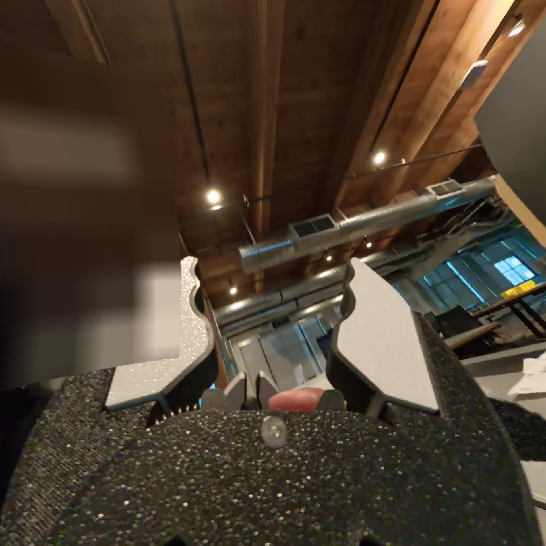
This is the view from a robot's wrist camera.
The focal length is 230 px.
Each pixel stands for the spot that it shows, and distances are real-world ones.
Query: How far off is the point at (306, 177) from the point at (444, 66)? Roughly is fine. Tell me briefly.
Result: My estimate is 7 feet.
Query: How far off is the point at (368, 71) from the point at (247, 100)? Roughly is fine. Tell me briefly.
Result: My estimate is 4 feet.
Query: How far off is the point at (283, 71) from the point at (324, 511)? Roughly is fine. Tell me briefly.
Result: My estimate is 10 feet.
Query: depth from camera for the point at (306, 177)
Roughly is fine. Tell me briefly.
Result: Looks like 11 feet.
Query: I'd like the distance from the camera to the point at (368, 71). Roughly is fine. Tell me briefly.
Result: Close to 8 feet.
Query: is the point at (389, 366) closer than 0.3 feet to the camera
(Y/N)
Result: Y
